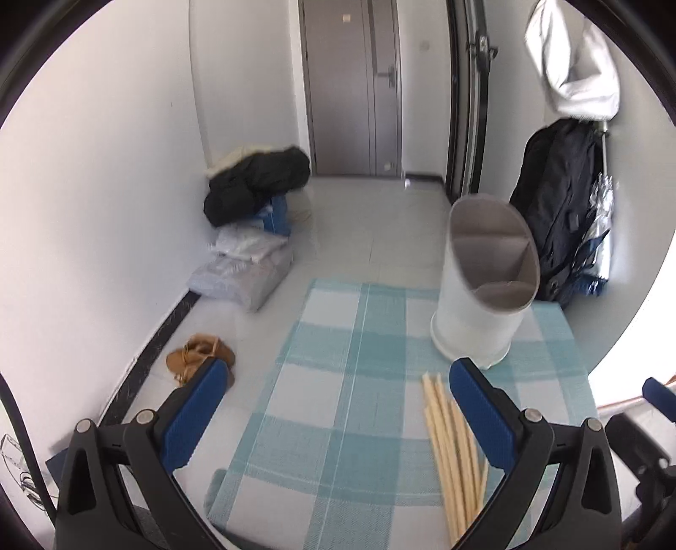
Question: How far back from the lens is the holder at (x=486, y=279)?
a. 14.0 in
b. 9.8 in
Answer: b. 9.8 in

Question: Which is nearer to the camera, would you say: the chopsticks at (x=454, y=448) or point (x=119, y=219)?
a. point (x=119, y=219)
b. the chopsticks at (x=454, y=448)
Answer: b. the chopsticks at (x=454, y=448)

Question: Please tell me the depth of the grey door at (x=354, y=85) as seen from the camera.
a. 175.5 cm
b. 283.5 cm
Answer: a. 175.5 cm

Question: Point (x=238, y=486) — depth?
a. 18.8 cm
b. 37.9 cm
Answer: a. 18.8 cm

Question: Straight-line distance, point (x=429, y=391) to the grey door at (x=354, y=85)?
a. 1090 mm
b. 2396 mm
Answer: b. 2396 mm

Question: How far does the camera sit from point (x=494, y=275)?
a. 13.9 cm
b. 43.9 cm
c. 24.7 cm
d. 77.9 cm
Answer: c. 24.7 cm

